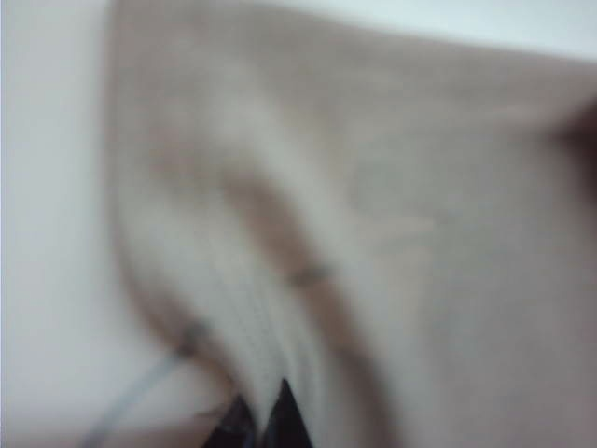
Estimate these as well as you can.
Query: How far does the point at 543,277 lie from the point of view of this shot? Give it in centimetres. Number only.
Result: 13.5
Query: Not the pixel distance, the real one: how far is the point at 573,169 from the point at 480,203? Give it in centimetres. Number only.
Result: 3.7
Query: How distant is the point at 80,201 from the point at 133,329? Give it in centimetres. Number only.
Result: 3.7
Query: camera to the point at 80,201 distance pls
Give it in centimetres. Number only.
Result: 11.3
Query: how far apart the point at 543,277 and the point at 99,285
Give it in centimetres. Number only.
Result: 13.2
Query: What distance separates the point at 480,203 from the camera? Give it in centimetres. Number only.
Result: 13.6
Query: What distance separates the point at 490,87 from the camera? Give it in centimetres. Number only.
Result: 14.1
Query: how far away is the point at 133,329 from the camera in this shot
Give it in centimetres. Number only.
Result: 11.2
